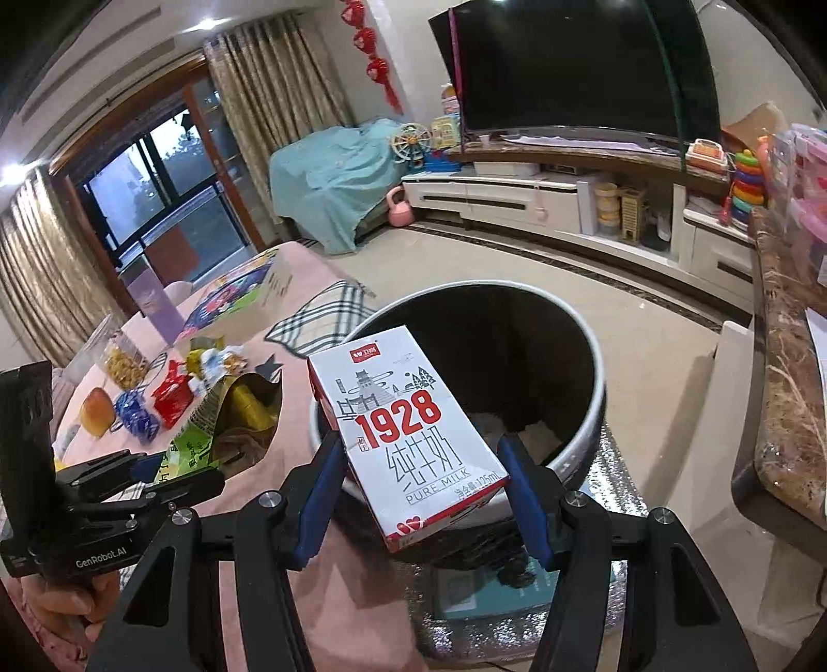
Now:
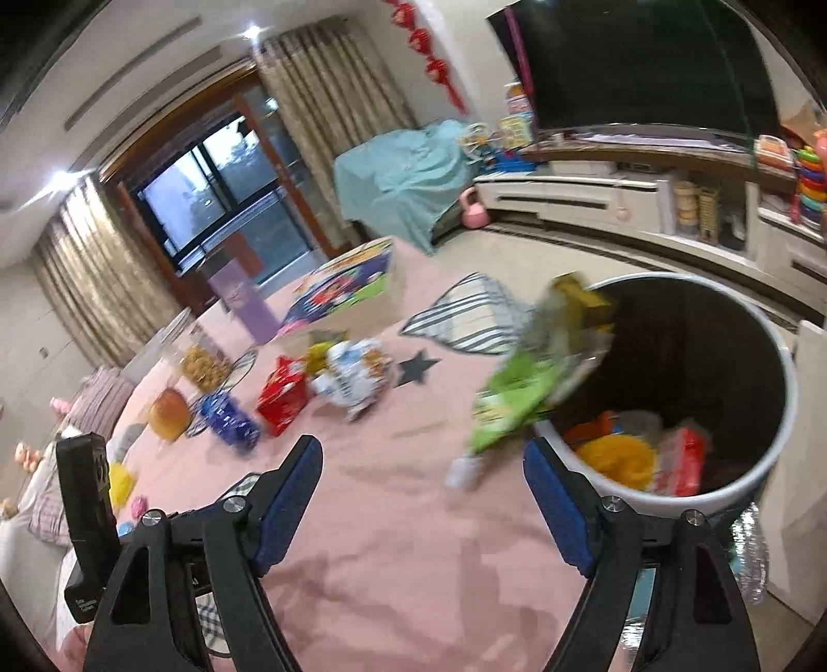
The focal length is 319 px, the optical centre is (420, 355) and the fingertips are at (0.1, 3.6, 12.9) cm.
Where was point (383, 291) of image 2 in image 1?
[255, 301]
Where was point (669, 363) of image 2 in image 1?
[511, 368]
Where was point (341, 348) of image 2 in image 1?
[209, 353]
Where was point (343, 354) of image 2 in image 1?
[209, 359]
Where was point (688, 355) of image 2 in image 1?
[529, 359]
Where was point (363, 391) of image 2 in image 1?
[220, 391]
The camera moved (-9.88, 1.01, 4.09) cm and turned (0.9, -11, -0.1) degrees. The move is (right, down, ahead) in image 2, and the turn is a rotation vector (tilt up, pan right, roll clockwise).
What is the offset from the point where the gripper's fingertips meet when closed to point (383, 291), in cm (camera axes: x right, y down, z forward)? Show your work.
In image 1: (255, 301)
Lens distortion: too large to triangulate
Depth by eye ≈ 37.0 cm
Right of the camera = (x − centre x) × depth / focal length = (383 − 420) × 37.0 / 319 = -4.3 cm
Down from the camera = (y − centre y) × depth / focal length = (291 − 355) × 37.0 / 319 = -7.4 cm
Offset = (right, down, depth) − fingertips = (-4.3, -7.4, 37.0) − (0.1, 3.6, 12.9) = (-4.4, -11.0, 24.1) cm
Between the fingers? no
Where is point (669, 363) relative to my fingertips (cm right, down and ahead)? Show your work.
In image 1: (511, 368)
Lens distortion: too large to triangulate
Depth by eye ≈ 23.3 cm
Right of the camera ≈ 23.5 cm
Down from the camera ≈ 0.8 cm
Offset = (right, down, depth) − fingertips = (23.5, 0.8, 23.3) − (0.1, 3.6, 12.9) = (23.4, -2.8, 10.4) cm
Between the fingers? no
